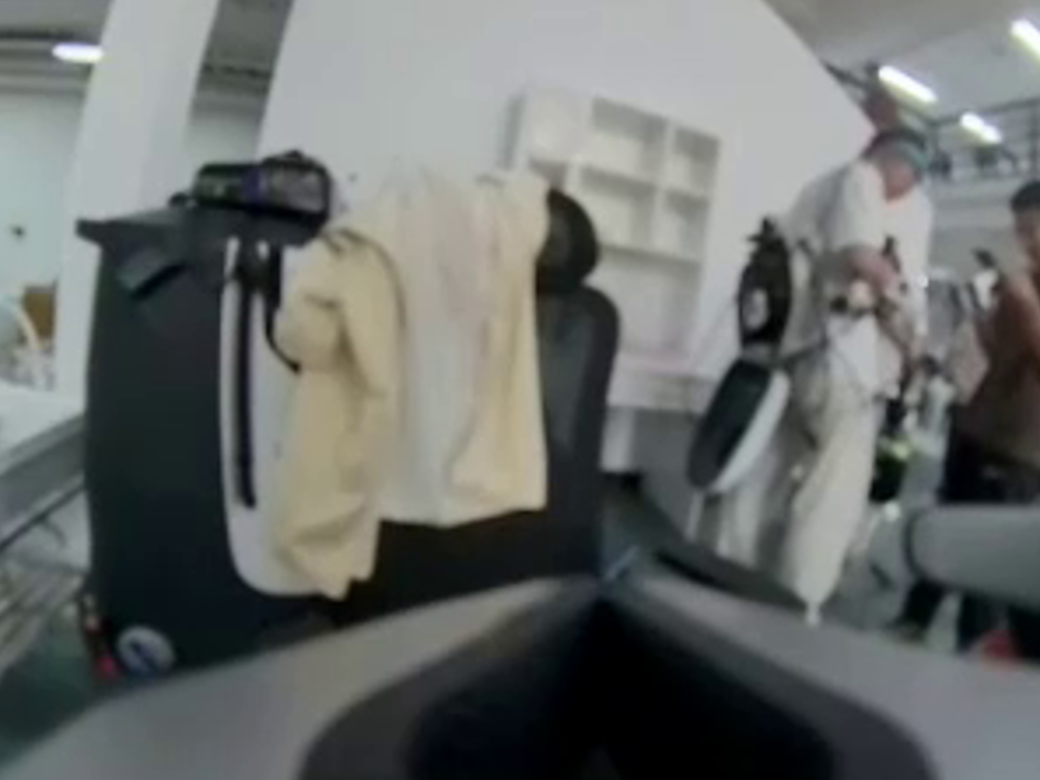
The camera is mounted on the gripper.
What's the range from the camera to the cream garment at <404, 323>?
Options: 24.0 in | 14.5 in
24.0 in
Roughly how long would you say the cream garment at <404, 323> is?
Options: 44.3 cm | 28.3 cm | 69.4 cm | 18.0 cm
44.3 cm
